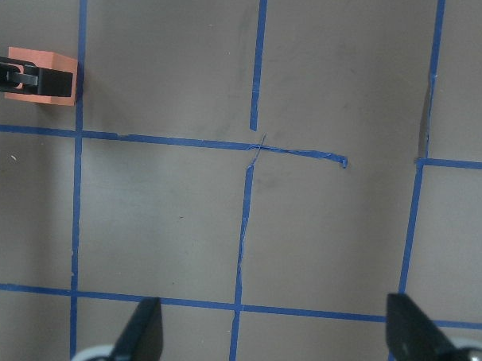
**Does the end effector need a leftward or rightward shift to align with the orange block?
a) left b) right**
a) left

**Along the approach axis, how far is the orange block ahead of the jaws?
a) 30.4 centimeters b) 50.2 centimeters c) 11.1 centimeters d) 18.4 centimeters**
a) 30.4 centimeters

